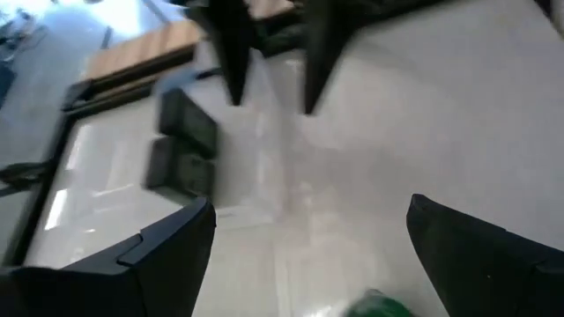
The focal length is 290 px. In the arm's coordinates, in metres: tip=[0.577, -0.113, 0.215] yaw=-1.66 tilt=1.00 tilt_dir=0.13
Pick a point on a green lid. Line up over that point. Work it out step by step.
Green lid: at (379, 303)
Where the gripper would land: (363, 295)
Offset right in the picture ≈ 0.013 m
Offset up in the picture ≈ -0.012 m
Picture right, in the arm's axes = (cos(yaw), sin(yaw)) = (cos(-1.66), sin(-1.66)) = (-0.089, -0.996)
Picture up, in the arm's axes = (-sin(yaw), cos(yaw)) = (0.996, -0.089)
Move = offset right · picture right + offset up · picture up = 0.013 · (-0.089, -0.996) + (-0.012) · (0.996, -0.089) = (-0.013, -0.012) m
Target = tip + move = (0.577, -0.113) + (-0.013, -0.012) = (0.564, -0.125) m
Length of the move = √((-0.013)² + (-0.012)²) = 0.018 m
Lined up before the move (within 0.02 m)? 0.018 < 0.02, so yes
